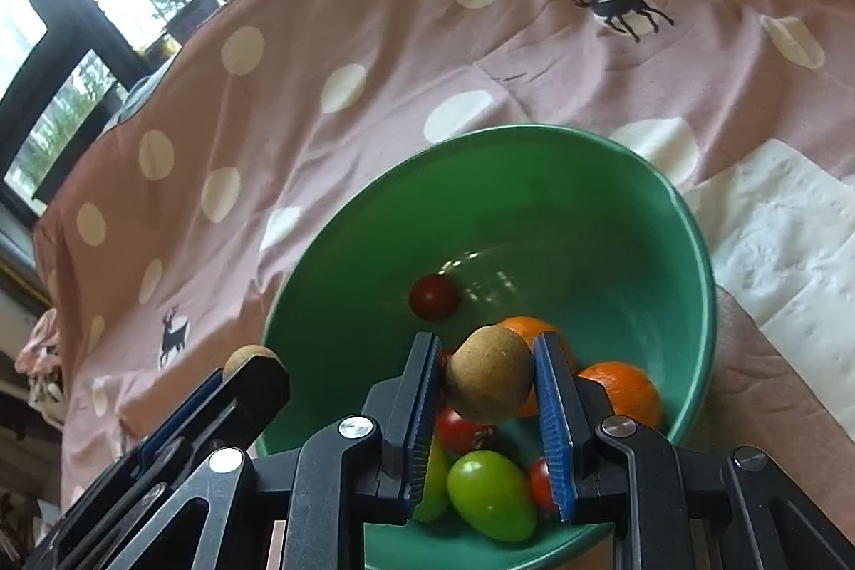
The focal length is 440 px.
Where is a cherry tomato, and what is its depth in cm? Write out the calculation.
Pixel: (431, 297)
Edge pixels: (408, 297), (459, 297)
Size in pixels = 459 - 408 = 51 px
True size ~ 3.0 cm
Distance from the camera = focal length * true size / size in pixels = 440 * 3.0 / 51 = 25.9 cm
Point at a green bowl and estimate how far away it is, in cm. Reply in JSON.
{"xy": [550, 223], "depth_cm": 24.4}
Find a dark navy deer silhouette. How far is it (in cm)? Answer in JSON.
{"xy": [613, 8], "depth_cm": 37.9}
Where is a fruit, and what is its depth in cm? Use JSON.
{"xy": [486, 486], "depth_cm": 16.2}
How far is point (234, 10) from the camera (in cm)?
48.5
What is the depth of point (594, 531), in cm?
9.6
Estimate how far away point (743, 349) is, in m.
0.175
